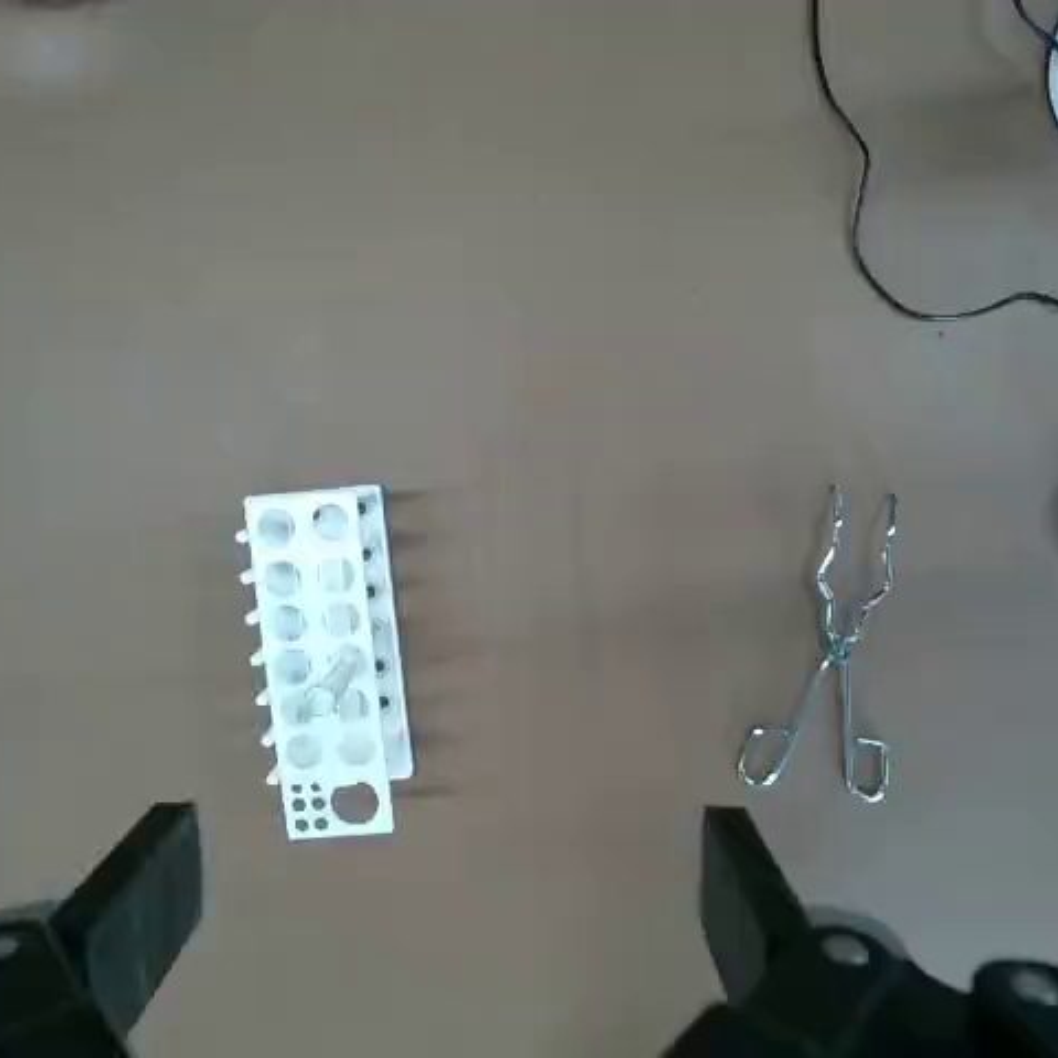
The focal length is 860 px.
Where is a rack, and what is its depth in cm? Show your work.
Pixel: (325, 662)
Edges: (308, 491), (345, 835)
Apparent size = sqrt((345 - 308)**2 + (835 - 491)**2) = 346 px
Actual size ~ 22.4 cm
Distance = focal length * actual size / apparent size = 860 * 22.4 / 346 = 55.7 cm
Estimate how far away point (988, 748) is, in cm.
63.0
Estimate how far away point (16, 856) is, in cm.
66.4
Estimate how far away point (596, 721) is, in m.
0.637
